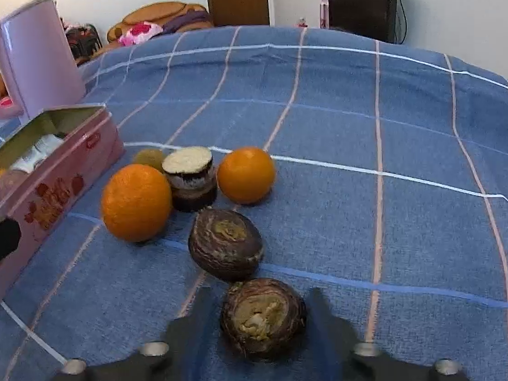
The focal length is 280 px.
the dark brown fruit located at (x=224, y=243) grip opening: 4 cm
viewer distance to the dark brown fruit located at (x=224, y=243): 13 cm
